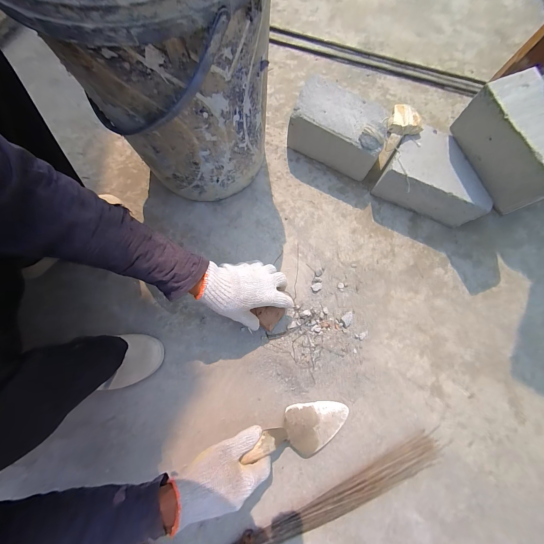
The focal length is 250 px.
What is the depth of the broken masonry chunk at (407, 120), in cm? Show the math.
Edges: (387, 123), (422, 123)
Physical size ≈ 6.7 cm
Size in the image = 422 - 387 = 35 px
Distance = focal length · physical size / size in the image = 250 · 6.7 / 35 = 47.9 cm
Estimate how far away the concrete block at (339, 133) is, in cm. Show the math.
Edges: (294, 106), (382, 149)
Physical size ≈ 21.3 cm
Size in the image = √((382 - 294)² + (149 - 106)²) = 98 px
Distance = focal length · physical size / size in the image = 250 · 21.3 / 98 = 54.3 cm
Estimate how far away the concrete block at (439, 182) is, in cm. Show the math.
Edges: (387, 165), (492, 207)
Physical size ≈ 24.1 cm
Size in the image = √((492 - 387)² + (207 - 165)²) = 113 px
Distance = focal length · physical size / size in the image = 250 · 24.1 / 113 = 53.3 cm
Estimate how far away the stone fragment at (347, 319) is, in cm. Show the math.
Edges: (347, 311), (347, 328)
Physical size ≈ 3.4 cm
Size in the image = 328 - 311 = 17 px
Distance = focal length · physical size / size in the image = 250 · 3.4 / 17 = 50.0 cm
